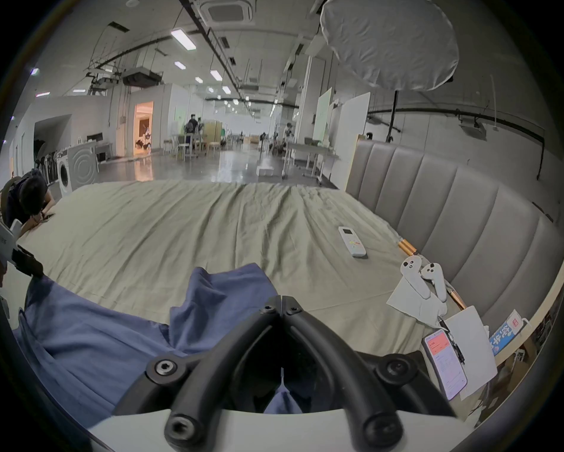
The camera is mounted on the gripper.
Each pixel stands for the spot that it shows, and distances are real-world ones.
The spot at pixel <299, 259> lies at a distance from the spot at pixel <248, 121> of about 7.26 m.
The spot at pixel <226, 179> and the spot at pixel <368, 305> sit about 2.95 m from each other.
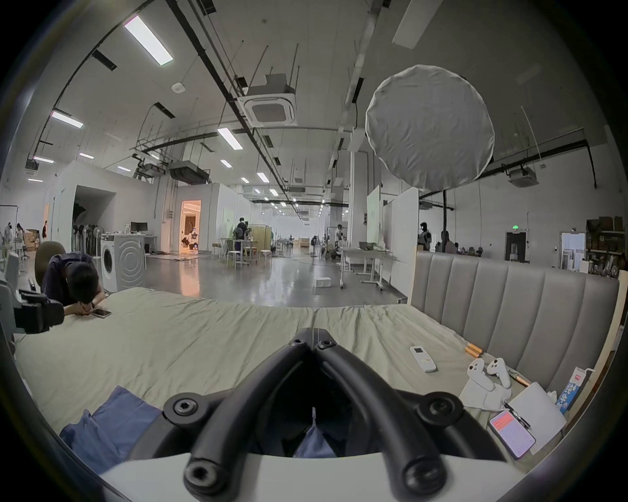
The spot at pixel <295, 129> lies at a distance from the spot at pixel <319, 262> of about 4.86 m.
The spot at pixel <225, 379> and the spot at pixel <324, 279> sit about 3.04 m from each other.
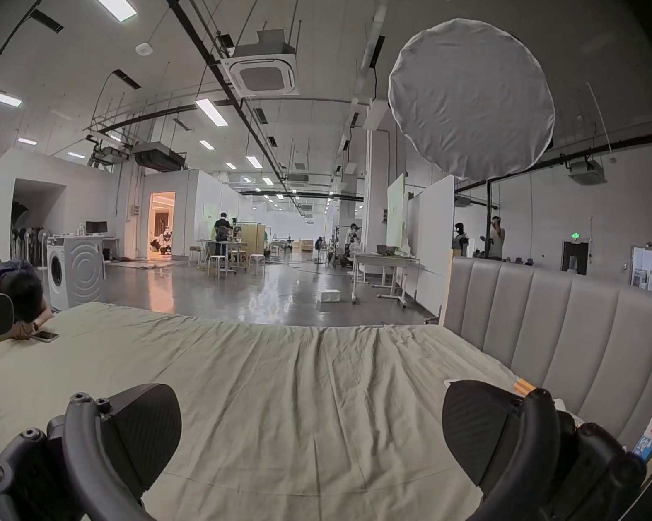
The spot at pixel <237, 163> lies at a distance from the spot at pixel <260, 267> of about 3.93 m.
The spot at pixel <348, 426> and the spot at pixel <243, 142> sit about 7.99 m from each other.
